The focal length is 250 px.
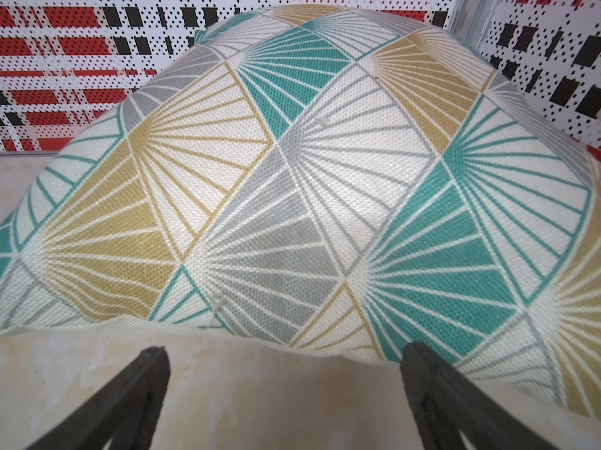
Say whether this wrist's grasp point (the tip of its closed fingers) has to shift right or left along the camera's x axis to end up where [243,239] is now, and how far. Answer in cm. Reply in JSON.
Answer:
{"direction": "left", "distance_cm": 2.2}

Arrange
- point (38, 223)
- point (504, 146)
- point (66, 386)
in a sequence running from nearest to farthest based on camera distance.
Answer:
point (38, 223) → point (504, 146) → point (66, 386)

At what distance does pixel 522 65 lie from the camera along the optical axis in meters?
0.327

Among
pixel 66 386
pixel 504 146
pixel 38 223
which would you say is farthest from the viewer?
pixel 66 386

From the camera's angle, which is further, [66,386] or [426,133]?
[66,386]

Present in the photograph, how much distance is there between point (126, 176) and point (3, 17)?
0.461 meters

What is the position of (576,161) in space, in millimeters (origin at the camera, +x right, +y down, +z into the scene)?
(148, -32, 147)

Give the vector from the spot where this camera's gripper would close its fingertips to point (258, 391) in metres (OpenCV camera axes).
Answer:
(-0.023, 0.059, 0.080)

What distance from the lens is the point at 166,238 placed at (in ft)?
0.391

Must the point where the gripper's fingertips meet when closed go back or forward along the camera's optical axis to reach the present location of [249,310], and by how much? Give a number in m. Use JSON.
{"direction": "forward", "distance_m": 0.033}

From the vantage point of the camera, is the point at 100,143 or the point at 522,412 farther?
the point at 522,412

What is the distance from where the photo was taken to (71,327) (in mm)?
134

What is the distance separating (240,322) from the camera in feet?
0.431

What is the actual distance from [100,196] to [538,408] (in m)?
0.297

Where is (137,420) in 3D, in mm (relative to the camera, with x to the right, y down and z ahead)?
(-54, 60, 80)

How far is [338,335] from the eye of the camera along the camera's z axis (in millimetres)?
135

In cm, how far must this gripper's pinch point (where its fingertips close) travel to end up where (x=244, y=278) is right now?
4.3

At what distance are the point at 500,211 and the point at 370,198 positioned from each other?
0.198 feet

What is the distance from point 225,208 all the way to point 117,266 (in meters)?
0.062

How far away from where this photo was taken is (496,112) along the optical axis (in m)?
0.153

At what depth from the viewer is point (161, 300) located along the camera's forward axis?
0.417 ft

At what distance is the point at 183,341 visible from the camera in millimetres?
194

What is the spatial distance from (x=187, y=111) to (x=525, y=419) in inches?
10.92

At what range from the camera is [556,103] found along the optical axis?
29.8 centimetres

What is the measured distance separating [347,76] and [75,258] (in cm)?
17.2

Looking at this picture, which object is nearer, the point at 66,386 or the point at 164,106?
the point at 164,106

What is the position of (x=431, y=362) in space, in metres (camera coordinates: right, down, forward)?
(0.044, 0.043, 0.090)
